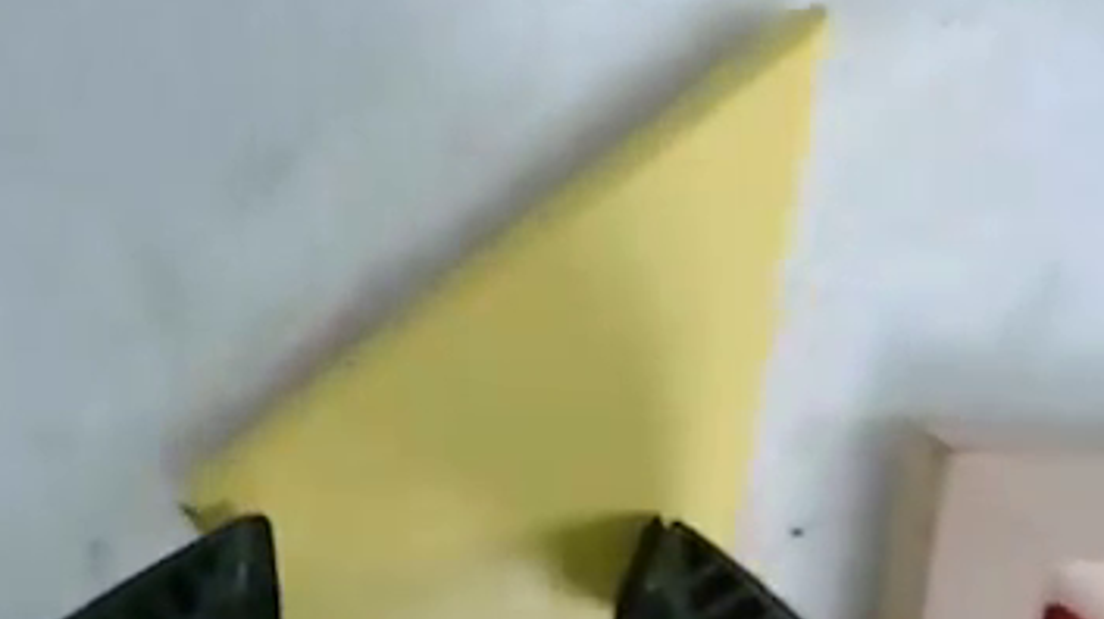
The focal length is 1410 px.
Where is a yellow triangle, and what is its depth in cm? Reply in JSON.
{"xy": [458, 476], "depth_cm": 13.4}
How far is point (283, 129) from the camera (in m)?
0.133
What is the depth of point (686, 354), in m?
0.131
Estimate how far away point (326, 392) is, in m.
0.133
